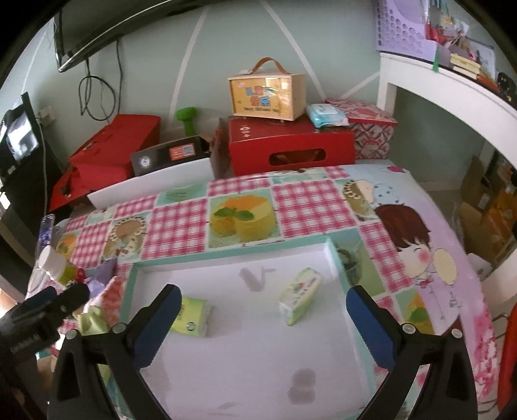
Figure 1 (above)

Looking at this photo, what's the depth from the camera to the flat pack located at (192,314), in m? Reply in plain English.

The camera's distance to the flat pack located at (192,314) comes out to 0.202m.

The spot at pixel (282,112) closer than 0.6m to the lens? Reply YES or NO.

YES

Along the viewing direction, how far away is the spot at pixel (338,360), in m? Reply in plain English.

Looking through the camera, the spot at pixel (338,360) is about 0.174m away.

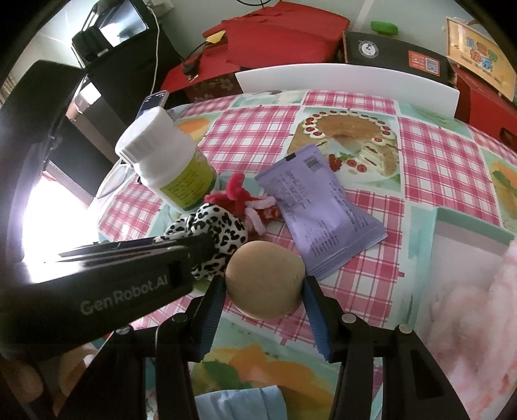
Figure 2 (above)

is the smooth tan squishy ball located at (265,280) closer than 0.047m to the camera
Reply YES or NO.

NO

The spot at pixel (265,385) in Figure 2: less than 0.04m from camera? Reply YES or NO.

NO

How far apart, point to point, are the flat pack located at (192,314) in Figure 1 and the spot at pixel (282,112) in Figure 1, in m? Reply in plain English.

The Euclidean distance from the flat pack located at (192,314) in Figure 1 to the spot at pixel (282,112) in Figure 1 measures 0.506m.

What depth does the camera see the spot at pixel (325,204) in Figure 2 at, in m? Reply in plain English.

The camera sees the spot at pixel (325,204) in Figure 2 at a depth of 0.132m.

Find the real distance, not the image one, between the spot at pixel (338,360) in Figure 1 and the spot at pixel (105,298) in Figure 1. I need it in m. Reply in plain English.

As the crow flies, the spot at pixel (338,360) in Figure 1 to the spot at pixel (105,298) in Figure 1 is 0.307m.

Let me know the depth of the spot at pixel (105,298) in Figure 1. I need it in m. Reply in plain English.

From where the picture was taken, the spot at pixel (105,298) in Figure 1 is about 0.198m away.

